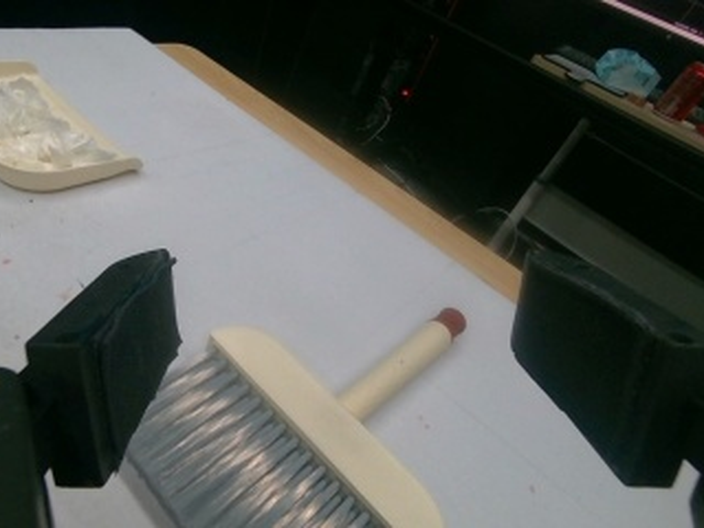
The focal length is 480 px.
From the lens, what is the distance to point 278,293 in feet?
1.113

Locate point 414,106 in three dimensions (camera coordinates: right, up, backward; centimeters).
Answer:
(26.2, 67.1, -207.1)

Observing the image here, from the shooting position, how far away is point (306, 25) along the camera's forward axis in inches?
54.37

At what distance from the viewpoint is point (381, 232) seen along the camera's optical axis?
45.3 centimetres

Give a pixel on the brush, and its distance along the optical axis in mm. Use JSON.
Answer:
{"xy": [315, 405], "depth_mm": 252}

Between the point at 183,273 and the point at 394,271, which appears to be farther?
the point at 394,271

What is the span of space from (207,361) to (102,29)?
0.522m

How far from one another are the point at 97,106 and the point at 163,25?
975 mm

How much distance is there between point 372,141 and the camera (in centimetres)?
203.0

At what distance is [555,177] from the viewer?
1.624m

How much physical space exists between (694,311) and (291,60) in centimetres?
143.7

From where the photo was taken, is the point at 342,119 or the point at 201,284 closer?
the point at 201,284

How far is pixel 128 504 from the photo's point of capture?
202 millimetres

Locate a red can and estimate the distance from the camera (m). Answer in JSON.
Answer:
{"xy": [685, 89], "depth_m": 1.074}

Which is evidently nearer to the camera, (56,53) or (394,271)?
(394,271)

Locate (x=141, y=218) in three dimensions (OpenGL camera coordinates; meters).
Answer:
(-0.156, 0.034, -0.342)

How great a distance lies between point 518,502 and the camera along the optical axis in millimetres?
287

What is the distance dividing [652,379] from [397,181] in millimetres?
2078

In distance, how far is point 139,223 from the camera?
338 millimetres
